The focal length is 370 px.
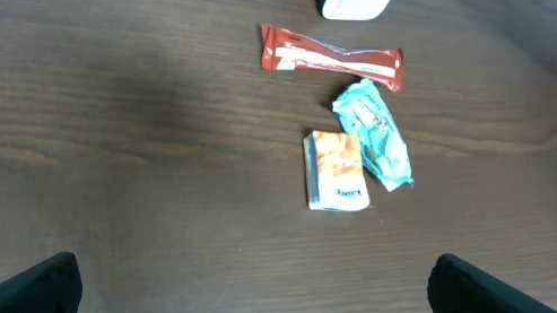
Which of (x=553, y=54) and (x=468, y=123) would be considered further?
(x=553, y=54)

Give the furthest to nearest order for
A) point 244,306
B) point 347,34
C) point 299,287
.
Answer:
point 347,34
point 299,287
point 244,306

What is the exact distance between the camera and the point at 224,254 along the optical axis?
0.315 m

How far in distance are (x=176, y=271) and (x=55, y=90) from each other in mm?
191

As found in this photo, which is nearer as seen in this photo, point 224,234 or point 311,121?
point 224,234

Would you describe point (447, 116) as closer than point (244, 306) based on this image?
No

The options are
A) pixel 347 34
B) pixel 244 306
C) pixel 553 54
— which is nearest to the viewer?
pixel 244 306

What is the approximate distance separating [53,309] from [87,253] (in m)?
0.224

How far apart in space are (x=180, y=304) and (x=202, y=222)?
0.068m

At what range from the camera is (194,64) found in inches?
14.45

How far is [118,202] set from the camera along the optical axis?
29.9 cm

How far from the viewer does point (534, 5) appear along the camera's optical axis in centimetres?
62.2

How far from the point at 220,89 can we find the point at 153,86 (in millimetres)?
66

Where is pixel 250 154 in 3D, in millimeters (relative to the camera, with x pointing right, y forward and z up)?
(-28, 355, 2)

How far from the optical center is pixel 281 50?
0.384 meters

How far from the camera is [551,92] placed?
1.817 ft

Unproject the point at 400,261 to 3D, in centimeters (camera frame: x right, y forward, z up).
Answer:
(11.9, 37.2, -10.3)

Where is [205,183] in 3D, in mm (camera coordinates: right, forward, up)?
(-67, 330, -24)

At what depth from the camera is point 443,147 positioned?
0.444 meters

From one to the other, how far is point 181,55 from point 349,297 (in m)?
0.283

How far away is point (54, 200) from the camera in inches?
11.11

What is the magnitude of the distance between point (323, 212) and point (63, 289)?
29.2cm

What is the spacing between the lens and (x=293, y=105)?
0.391 m
